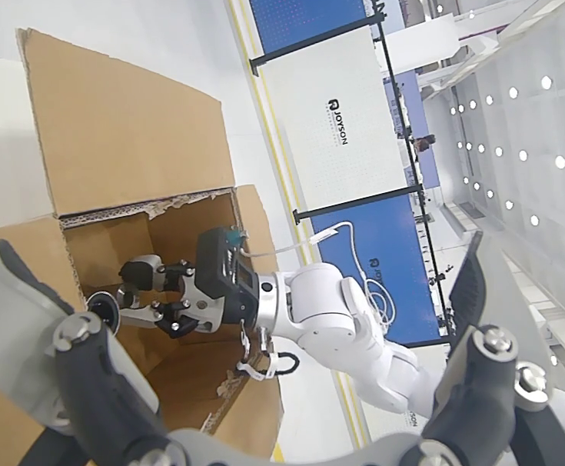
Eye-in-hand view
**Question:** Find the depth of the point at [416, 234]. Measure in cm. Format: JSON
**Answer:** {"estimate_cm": 309.8}

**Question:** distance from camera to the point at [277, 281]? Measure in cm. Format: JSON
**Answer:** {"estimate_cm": 45.9}

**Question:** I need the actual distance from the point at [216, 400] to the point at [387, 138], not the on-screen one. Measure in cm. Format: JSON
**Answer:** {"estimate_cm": 285.3}

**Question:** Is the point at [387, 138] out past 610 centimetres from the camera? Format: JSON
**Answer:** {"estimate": false}

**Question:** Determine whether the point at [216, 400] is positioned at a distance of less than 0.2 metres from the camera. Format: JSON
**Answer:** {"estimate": false}

